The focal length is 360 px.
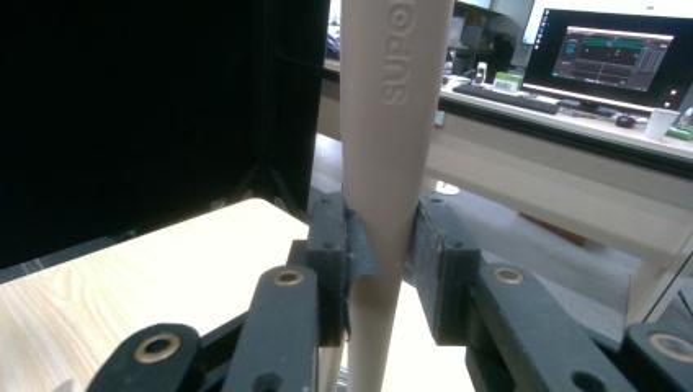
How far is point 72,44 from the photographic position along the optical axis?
3.407ft

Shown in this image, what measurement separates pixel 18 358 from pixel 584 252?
7.712ft

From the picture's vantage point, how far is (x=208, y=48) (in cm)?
133.4

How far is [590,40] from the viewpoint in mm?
1528

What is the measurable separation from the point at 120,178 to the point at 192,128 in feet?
1.060

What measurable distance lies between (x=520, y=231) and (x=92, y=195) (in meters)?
2.156

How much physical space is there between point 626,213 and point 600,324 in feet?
1.688

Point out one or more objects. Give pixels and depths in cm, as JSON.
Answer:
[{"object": "monitor", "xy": [608, 57], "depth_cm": 151.1}]

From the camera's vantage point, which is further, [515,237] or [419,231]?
[515,237]

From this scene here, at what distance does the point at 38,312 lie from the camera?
17.17 inches

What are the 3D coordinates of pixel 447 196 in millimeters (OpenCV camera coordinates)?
(705, -2, 2452)

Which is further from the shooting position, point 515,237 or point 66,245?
point 515,237

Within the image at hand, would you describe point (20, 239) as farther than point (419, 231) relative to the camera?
Yes

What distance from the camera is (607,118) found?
151.8 cm

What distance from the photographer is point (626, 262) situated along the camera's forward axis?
1944mm

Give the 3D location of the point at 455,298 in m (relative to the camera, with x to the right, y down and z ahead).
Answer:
(0.024, 0.022, 0.079)

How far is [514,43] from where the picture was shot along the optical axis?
11.113ft

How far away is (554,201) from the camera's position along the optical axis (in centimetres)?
148.0
